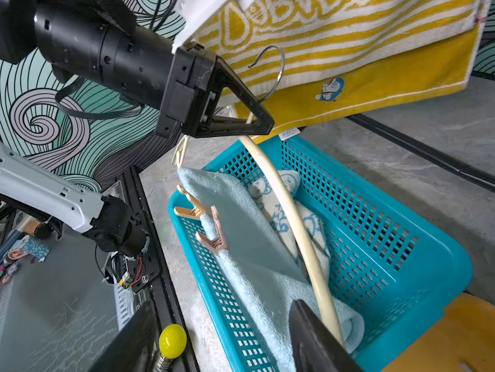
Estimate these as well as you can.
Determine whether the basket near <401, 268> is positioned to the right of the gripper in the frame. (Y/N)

Y

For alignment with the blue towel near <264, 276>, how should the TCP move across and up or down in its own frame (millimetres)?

Right 58 mm, down 139 mm

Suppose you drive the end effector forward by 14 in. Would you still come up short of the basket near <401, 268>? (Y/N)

N

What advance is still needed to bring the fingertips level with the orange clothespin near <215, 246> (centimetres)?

16.8 cm

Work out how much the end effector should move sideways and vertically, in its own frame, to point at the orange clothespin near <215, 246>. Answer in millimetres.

Left 5 mm, down 111 mm

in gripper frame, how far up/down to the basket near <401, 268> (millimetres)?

Down 136 mm

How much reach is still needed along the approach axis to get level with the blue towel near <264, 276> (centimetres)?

14.8 cm

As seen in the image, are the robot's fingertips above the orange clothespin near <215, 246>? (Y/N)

N

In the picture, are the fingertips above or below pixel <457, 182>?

Below

